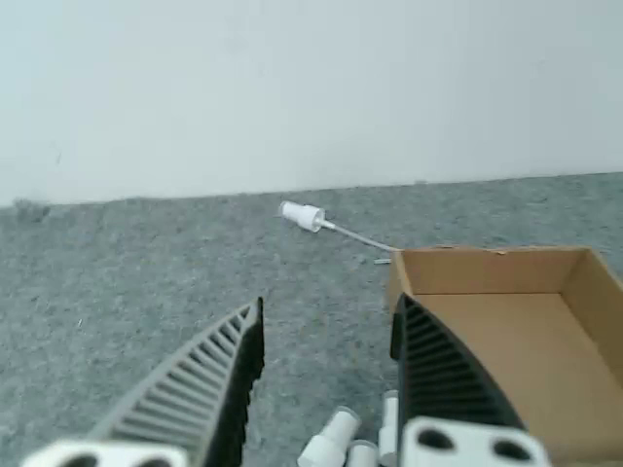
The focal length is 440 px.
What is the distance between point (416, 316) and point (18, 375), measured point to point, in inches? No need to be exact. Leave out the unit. 15
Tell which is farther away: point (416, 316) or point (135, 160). point (135, 160)
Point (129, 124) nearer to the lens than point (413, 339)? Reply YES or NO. NO
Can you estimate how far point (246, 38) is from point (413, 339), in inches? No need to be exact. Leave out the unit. 18
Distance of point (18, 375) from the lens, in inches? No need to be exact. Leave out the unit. 14
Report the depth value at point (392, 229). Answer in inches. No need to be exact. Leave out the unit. 22
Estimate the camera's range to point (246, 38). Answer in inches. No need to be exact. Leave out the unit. 19
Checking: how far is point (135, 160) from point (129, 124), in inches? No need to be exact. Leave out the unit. 2
